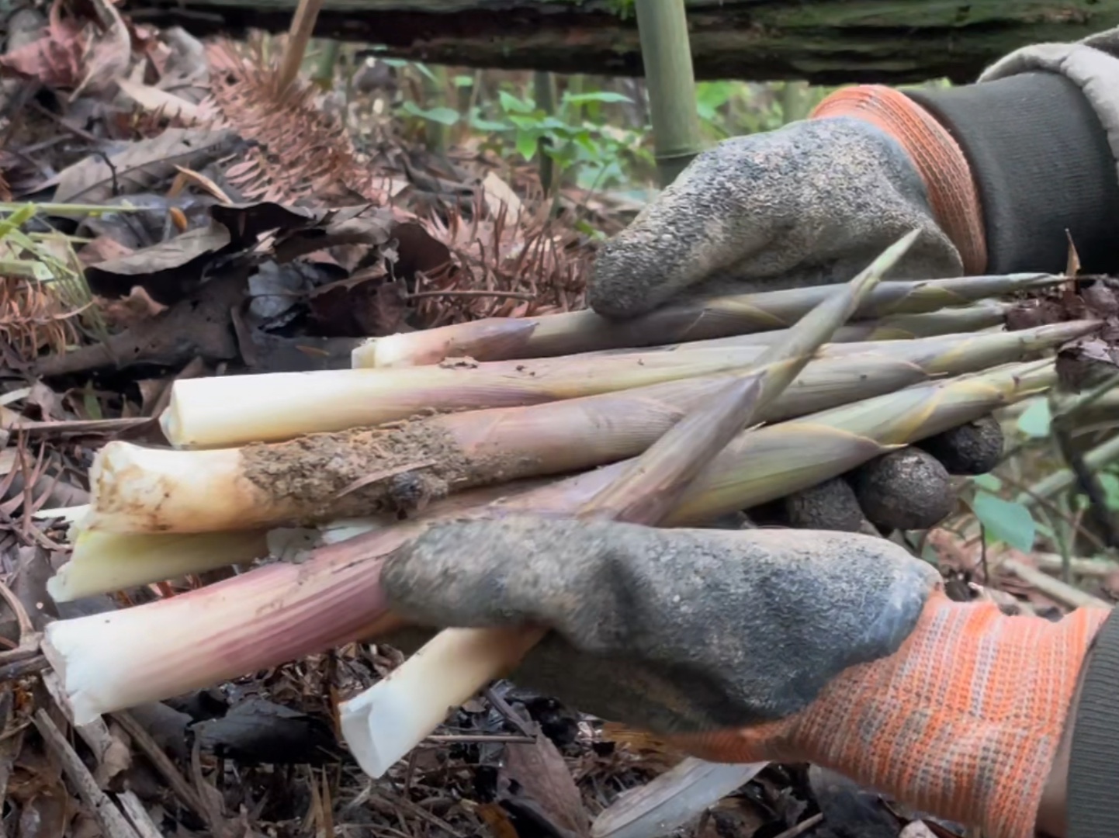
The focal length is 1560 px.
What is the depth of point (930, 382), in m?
0.494
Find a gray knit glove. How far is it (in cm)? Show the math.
Position in the image: (667, 610)
Opposite edges: (385, 587), (909, 628)
Size in the image = √((909 - 385)² + (628 - 587)²) = 526 px
True size ≈ 14.0 cm
Distance = focal length × true size / size in the image = 1560 × 14.0 / 526 = 41.5 cm
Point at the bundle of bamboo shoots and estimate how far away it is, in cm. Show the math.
Position in the image: (499, 461)
Opposite edges: (53, 594), (1086, 320)
Size in the image = √((1086 - 53)² + (594 - 320)²) = 1069 px
True size ≈ 30.8 cm
Distance = focal length × true size / size in the image = 1560 × 30.8 / 1069 = 44.9 cm
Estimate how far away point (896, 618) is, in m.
0.434
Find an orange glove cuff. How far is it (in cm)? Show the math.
Position in the image: (926, 159)
Opposite edges: (858, 85), (986, 264)
Size in the image = √((986 - 858)² + (264 - 85)²) = 220 px
True size ≈ 8.7 cm
Distance = focal length × true size / size in the image = 1560 × 8.7 / 220 = 61.7 cm
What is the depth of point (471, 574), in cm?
40.2
